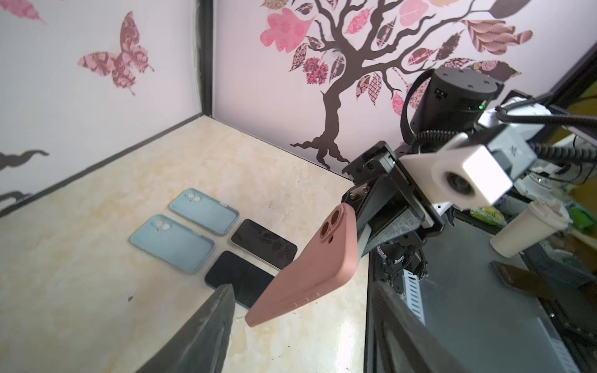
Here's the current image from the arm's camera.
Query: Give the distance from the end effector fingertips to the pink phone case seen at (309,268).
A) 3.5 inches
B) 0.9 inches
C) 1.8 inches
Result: A)
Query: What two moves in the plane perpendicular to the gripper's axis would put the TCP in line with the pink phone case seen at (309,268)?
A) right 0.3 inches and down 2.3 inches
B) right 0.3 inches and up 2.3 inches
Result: A)
